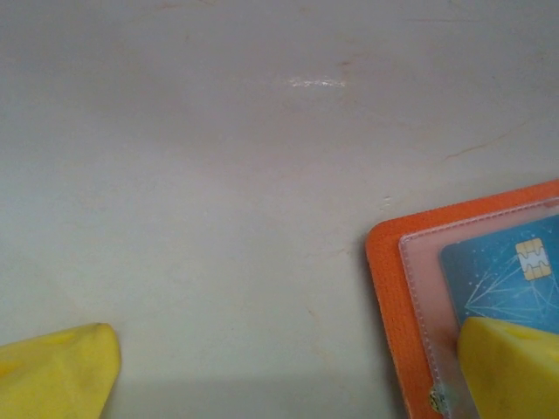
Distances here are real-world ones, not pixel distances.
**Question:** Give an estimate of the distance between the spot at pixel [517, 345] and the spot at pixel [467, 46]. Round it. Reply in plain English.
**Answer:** 0.10 m or so.

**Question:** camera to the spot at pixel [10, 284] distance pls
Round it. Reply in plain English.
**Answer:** It's about 0.09 m away.

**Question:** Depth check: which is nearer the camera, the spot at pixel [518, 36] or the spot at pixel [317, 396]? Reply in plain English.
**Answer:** That would be the spot at pixel [317, 396].

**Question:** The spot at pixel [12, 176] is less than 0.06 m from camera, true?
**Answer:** Nope

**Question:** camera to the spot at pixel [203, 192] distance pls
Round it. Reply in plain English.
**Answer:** Somewhere near 0.10 m.

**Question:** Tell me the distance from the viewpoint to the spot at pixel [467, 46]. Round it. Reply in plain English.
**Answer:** I'd estimate 0.12 m.

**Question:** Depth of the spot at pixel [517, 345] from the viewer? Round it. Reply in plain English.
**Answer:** It's 0.07 m away.

